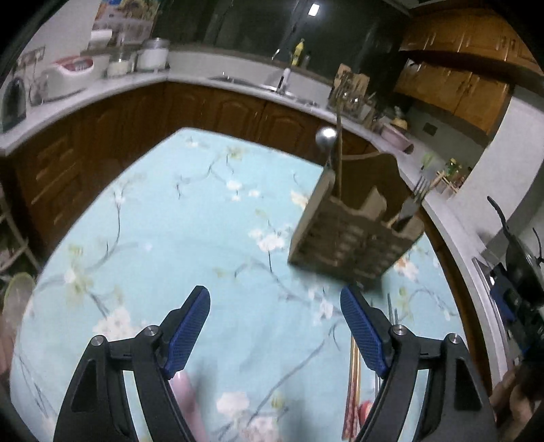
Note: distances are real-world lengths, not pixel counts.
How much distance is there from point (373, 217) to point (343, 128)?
1186mm

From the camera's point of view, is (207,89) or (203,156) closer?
(203,156)

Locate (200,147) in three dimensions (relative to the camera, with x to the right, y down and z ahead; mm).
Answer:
(-173, -198, 435)

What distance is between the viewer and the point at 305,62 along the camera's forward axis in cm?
128.7

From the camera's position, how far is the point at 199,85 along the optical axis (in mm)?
1005

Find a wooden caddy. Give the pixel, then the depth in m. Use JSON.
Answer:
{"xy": [356, 237], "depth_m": 0.247}

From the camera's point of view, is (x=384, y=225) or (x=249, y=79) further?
(x=249, y=79)

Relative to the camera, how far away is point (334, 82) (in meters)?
1.238

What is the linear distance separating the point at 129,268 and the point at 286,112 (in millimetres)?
1243

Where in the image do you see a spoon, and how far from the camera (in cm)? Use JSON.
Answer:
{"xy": [325, 137], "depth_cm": 24.1}

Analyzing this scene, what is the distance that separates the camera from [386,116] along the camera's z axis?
1.481 metres

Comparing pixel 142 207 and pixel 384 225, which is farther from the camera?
pixel 142 207

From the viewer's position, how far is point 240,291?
0.238m

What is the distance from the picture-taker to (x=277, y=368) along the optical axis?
0.187 meters

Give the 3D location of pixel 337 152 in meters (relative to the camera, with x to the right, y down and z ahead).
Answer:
(0.075, -0.097, 0.233)

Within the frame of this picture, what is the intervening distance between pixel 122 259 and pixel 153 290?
2.37 inches

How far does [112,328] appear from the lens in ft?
0.491

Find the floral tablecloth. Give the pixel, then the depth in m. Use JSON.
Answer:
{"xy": [204, 220], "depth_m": 0.294}

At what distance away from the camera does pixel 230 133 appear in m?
1.245

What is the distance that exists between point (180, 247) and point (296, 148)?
122.9 cm
